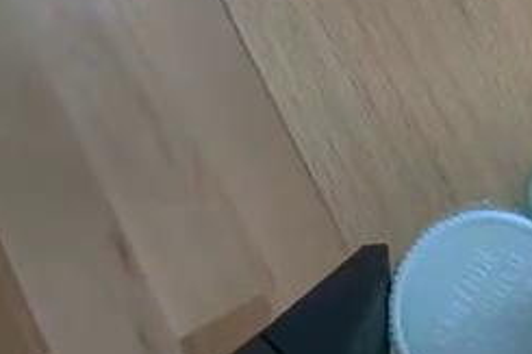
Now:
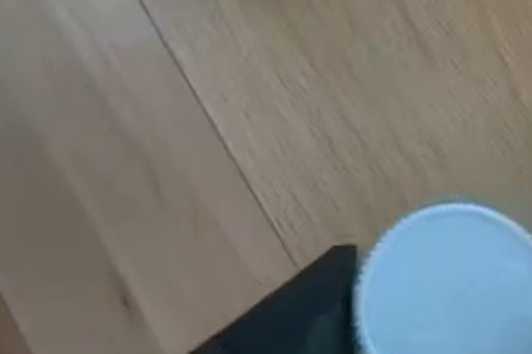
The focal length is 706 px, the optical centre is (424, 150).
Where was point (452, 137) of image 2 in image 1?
[485, 100]
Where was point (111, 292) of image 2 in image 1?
[108, 240]
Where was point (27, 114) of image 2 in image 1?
[35, 56]
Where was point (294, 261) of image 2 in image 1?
[327, 209]
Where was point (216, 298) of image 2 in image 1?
[212, 254]
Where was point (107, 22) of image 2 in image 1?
out of view
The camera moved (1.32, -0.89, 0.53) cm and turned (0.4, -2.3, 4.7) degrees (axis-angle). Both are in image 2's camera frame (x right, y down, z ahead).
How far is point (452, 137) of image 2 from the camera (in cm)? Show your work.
In image 1: (485, 100)
Lens distortion: small
With the camera's turn undone = (485, 100) rotated by (-0.4, 2.3, -4.7) degrees = (509, 99)
Shift in x = 509 - 452 = 57 px
Pixels from centre = 509 - 424 = 85 px
Depth = (focal length * move right - pixels from centre * move ahead) / shift = (706 * 1.32 - 85 * 0.53) / 57 = (931.92 - 45.05) / 57 = 886.87 / 57 = 15.6 cm
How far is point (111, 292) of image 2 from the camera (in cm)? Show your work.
In image 1: (108, 240)
Lens distortion: small
With the camera's turn undone = (108, 240) rotated by (-0.4, 2.3, -4.7) degrees = (150, 268)
Shift in x = 150 - 111 = 39 px
Pixels from centre = 150 - 424 = -274 px
Depth = (focal length * move right - pixels from centre * move ahead) / shift = (706 * 1.32 - (-274) * 0.53) / 39 = (931.92 - (-145.22)) / 39 = 1077.14 / 39 = 27.6 cm
